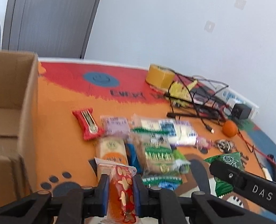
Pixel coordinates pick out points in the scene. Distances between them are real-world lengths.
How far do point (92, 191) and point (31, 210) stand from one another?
0.038 meters

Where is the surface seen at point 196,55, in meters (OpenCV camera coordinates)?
(0.294, -0.282, 0.934)

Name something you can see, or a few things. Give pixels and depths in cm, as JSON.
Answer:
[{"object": "worktop", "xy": [60, 124], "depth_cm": 29.3}, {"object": "round orange fruit", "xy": [230, 129], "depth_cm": 46.4}]

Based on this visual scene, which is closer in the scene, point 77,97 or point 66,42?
point 77,97

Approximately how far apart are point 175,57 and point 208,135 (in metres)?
0.702

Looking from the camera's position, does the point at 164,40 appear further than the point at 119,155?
Yes

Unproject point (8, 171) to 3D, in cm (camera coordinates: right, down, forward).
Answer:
(-8.0, 3.5, 10.0)

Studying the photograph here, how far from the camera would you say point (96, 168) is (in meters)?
0.247

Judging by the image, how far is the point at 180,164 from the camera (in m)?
0.266

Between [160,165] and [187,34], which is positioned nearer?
[160,165]

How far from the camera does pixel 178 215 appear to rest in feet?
0.235

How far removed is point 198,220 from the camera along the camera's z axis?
0.078m

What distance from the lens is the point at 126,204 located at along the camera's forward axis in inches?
4.73

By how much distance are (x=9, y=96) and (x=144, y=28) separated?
1135 millimetres

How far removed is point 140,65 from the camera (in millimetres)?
1289

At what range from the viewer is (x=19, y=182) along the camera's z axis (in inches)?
4.35

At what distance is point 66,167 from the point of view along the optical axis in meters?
0.229

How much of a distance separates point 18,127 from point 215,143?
0.386 metres
